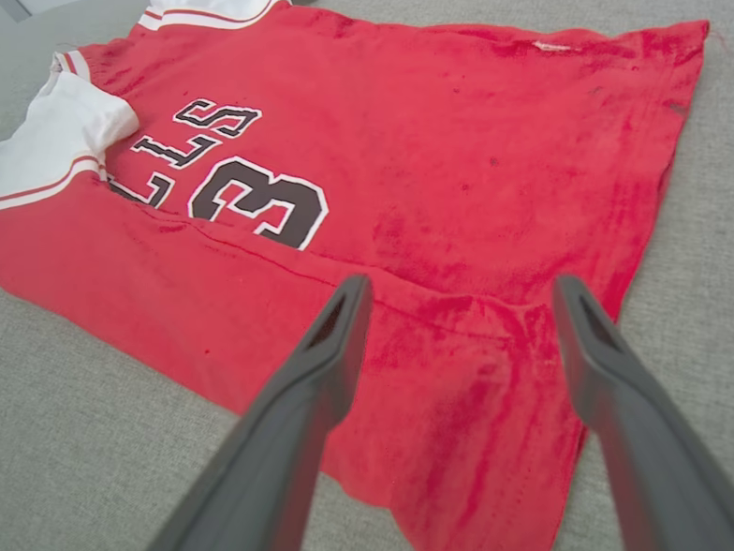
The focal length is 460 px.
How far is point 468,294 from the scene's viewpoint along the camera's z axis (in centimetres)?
16.9

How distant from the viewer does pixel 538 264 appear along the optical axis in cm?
16.8

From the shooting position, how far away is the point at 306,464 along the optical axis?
7.4 cm

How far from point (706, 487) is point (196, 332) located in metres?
0.193

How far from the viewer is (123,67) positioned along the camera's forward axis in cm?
37.8

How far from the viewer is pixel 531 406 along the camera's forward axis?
0.475 ft

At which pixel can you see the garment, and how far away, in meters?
(468, 136), 0.214 meters

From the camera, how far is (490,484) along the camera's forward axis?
139 mm

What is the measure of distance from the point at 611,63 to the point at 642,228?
0.103 m

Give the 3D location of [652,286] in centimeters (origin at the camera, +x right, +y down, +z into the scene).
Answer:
(10.3, 0.4, 15.1)

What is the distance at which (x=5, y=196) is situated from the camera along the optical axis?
0.315 metres

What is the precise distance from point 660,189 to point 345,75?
0.617 feet

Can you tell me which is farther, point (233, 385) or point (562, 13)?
point (562, 13)

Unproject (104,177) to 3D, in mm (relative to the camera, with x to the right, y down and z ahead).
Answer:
(-149, -57, 289)

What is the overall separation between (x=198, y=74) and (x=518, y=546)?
338 mm

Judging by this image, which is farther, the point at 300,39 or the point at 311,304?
the point at 300,39

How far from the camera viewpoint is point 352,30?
0.300 m

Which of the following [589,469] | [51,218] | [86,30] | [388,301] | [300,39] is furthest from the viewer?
[86,30]
